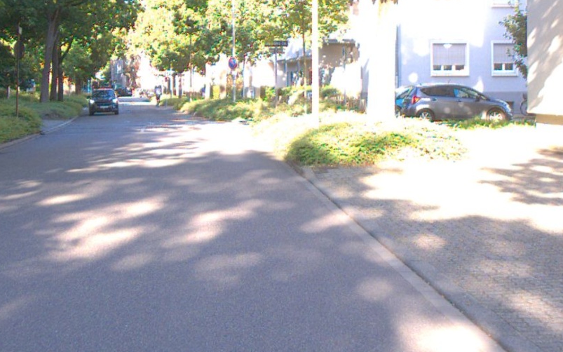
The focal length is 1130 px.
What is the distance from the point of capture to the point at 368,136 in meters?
20.4

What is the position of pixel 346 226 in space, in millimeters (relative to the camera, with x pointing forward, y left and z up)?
(12360, -701, -521)

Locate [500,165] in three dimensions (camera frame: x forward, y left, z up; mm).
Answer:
(19099, -3656, 166)

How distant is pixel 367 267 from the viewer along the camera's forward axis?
31.6 ft

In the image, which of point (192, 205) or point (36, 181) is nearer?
point (192, 205)

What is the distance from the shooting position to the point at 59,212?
1327cm

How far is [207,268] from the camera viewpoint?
947cm

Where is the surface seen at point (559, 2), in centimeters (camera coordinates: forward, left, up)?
(3138, -770, 458)

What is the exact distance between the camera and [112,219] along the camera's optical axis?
12625mm

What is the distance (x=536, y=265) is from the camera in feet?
31.1

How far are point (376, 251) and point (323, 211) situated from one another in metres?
3.23

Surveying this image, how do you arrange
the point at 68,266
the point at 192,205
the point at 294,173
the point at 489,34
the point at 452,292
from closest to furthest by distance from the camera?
1. the point at 452,292
2. the point at 68,266
3. the point at 192,205
4. the point at 294,173
5. the point at 489,34

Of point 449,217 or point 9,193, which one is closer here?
point 449,217

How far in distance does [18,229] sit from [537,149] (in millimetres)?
14342

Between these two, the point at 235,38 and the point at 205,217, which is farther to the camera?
the point at 235,38

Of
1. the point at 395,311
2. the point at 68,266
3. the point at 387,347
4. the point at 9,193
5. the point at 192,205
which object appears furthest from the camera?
the point at 9,193

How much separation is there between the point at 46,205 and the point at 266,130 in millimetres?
18460

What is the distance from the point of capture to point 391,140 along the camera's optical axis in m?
20.3

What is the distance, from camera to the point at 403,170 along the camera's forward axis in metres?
18.7

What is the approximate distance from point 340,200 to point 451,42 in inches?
1566

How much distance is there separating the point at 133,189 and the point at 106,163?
498 cm

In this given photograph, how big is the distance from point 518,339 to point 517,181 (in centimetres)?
975

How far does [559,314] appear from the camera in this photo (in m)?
7.65
